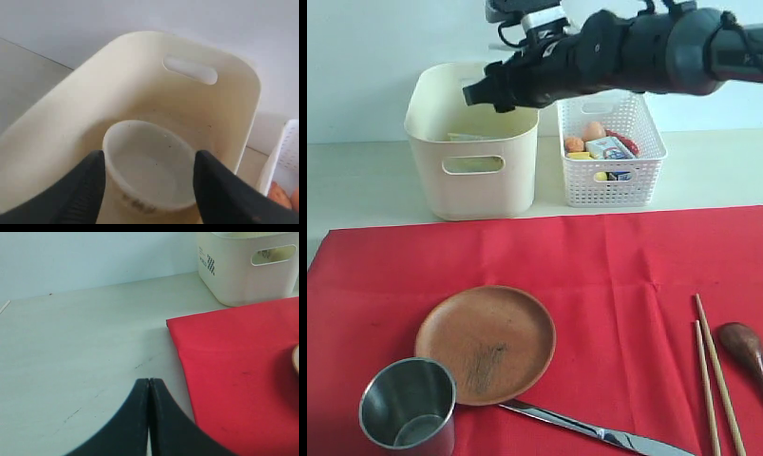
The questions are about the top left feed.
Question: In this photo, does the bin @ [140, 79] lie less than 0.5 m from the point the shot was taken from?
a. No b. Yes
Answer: b.

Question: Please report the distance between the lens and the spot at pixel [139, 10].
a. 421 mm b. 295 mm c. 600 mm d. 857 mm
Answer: b.

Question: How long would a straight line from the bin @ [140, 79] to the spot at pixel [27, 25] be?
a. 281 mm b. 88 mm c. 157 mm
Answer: a.

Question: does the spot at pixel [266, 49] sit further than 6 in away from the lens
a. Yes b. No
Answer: a.

